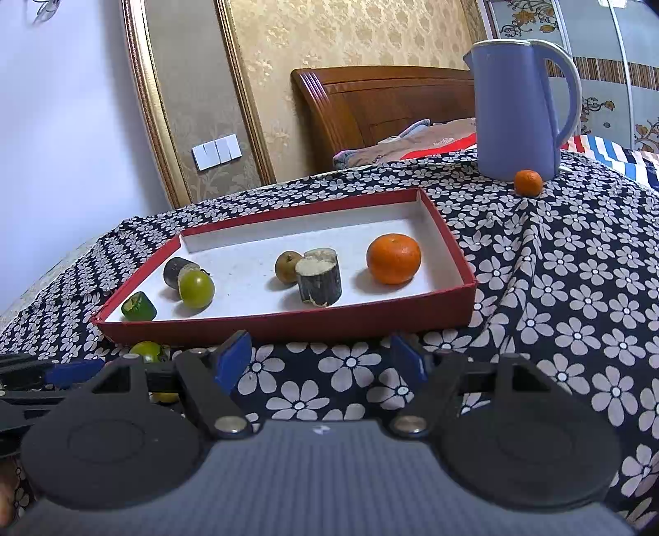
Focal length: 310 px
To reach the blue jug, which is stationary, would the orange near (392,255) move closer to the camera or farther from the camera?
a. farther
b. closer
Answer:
a
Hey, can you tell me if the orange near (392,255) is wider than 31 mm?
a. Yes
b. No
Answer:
a
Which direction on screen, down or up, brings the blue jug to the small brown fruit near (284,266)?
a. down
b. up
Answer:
a
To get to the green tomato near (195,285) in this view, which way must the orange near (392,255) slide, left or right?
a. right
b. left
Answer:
b
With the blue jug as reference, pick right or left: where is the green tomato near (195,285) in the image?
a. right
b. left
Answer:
b
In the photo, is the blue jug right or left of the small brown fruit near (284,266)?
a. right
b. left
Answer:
a
